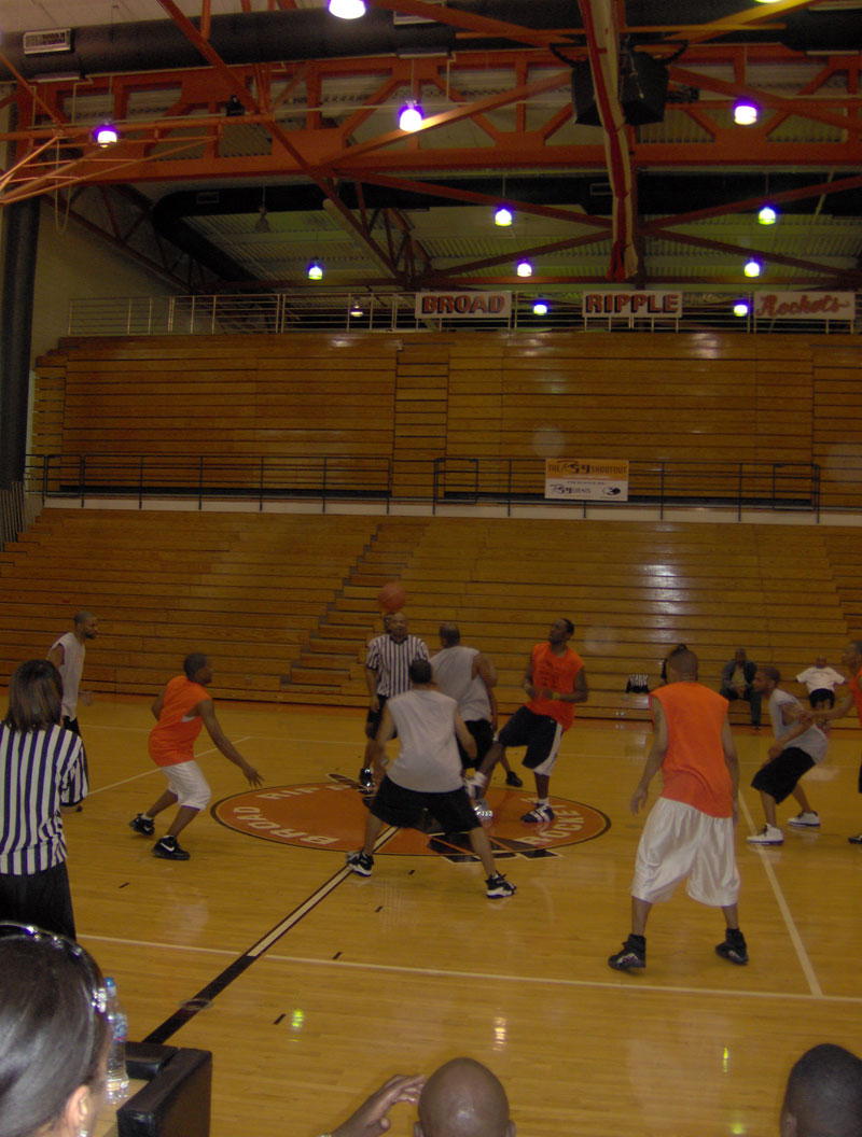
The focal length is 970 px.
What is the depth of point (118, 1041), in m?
1.966
